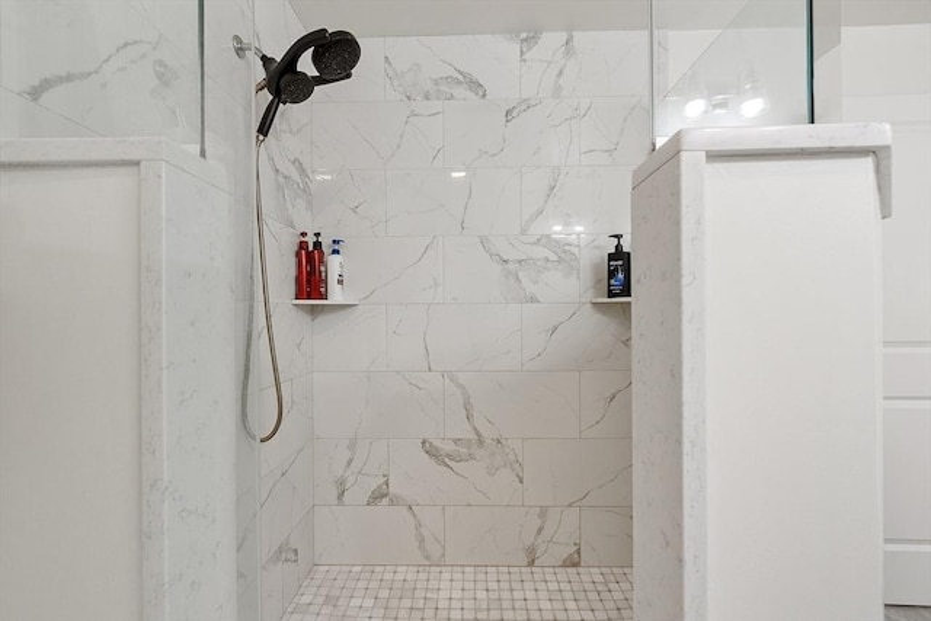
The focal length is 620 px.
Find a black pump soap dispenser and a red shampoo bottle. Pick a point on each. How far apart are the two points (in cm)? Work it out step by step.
Black pump soap dispenser: pixel (618, 271), depth ≈ 259.8 cm
Red shampoo bottle: pixel (301, 269), depth ≈ 259.4 cm
Difference across the image ≈ 132.0 cm
Depth difference = 259.8 - 259.4 = 0.4 cm
Distance = √(difference across the image² + depth difference²) = √(132.0² + 0.4²) = 132.0 cm
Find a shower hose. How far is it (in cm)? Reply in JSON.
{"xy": [268, 319], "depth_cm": 207.2}
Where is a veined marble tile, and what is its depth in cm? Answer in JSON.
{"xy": [451, 67], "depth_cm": 276.4}
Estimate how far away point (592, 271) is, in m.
2.744
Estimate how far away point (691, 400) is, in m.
1.149
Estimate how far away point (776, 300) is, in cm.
115.2
